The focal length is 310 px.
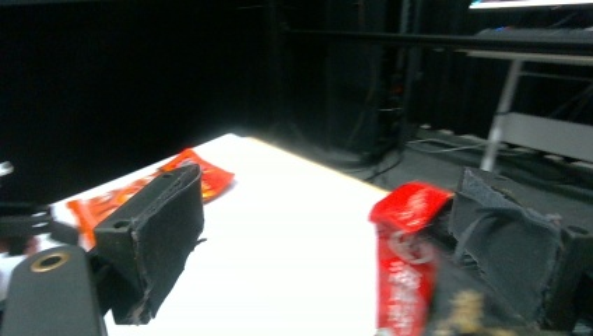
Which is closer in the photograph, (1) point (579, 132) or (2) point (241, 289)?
(2) point (241, 289)

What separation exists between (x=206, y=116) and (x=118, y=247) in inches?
58.03

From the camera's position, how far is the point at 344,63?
1562 millimetres

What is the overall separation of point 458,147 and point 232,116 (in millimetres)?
1425

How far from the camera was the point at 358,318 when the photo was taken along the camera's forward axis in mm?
333

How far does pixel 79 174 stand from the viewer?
1.087 meters

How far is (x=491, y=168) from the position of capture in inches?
62.31

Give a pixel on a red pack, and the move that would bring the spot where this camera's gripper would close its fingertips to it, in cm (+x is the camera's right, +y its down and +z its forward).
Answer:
[406, 242], offset (6.0, 4.1, 7.8)

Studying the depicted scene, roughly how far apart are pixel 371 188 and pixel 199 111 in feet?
3.591

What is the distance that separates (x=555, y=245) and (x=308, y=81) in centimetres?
168.6

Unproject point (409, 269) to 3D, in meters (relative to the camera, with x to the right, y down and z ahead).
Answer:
(0.075, 0.067, 0.200)

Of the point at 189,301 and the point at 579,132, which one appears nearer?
the point at 189,301

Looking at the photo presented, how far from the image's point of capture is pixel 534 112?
1620 mm

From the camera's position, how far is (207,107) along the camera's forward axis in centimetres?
145.4

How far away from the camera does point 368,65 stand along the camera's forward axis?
4.933 ft

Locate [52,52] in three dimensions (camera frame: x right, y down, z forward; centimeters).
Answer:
(-75.6, -35.7, 93.8)

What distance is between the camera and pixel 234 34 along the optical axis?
4.703 ft

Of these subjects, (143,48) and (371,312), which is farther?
(143,48)
